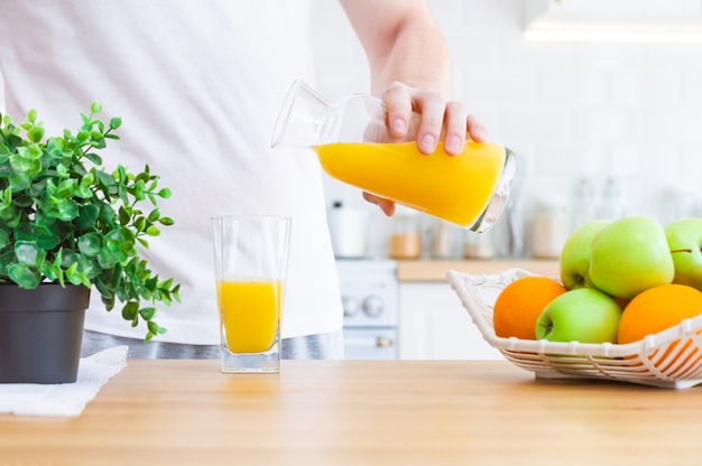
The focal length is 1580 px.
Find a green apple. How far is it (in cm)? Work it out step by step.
Location: (630, 257)
Edges: (591, 279), (665, 238)
Apparent size = √((665 - 591)² + (279 - 238)²) = 85 px
Real size ≈ 8.1 cm
Distance = focal length · real size / apparent size = 1580 · 8.1 / 85 = 150.6 cm
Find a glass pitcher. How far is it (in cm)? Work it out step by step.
Location: (395, 159)
Edges: (280, 112), (505, 202)
Apparent size = √((505 - 280)² + (202 - 112)²) = 242 px
Real size ≈ 24.0 cm
Distance = focal length · real size / apparent size = 1580 · 24.0 / 242 = 156.7 cm
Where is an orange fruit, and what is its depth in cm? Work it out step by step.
Location: (524, 305)
Edges: (496, 334), (551, 278)
Apparent size = √((551 - 496)² + (334 - 278)²) = 78 px
Real size ≈ 7.8 cm
Distance = focal length · real size / apparent size = 1580 · 7.8 / 78 = 158.0 cm
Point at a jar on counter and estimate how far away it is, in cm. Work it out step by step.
Location: (550, 229)
Edges: (544, 258), (554, 198)
Apparent size = √((554 - 544)² + (258 - 198)²) = 61 px
Real size ≈ 12.8 cm
Distance = focal length · real size / apparent size = 1580 · 12.8 / 61 = 331.5 cm
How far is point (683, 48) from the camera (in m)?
3.520
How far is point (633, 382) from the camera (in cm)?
152.9
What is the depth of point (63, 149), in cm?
144.3
